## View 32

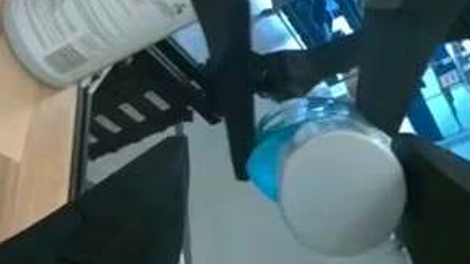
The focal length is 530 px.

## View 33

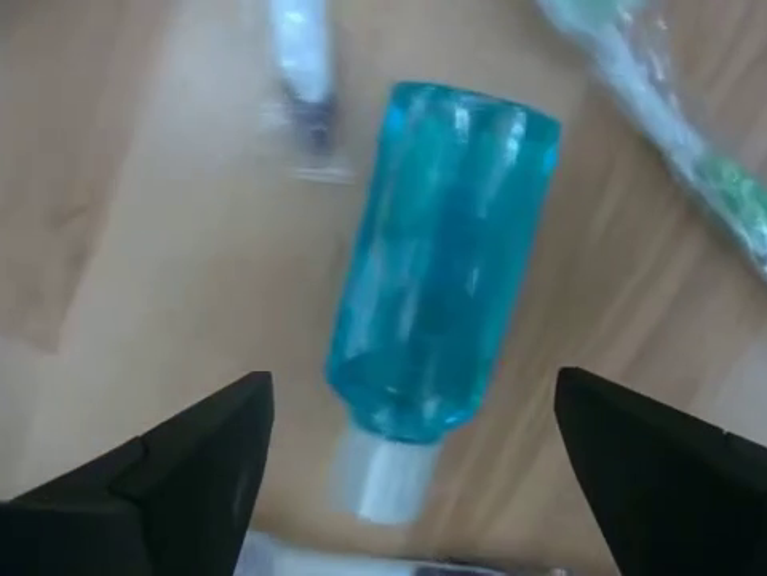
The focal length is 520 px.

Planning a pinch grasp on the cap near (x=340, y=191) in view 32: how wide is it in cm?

2.3 centimeters

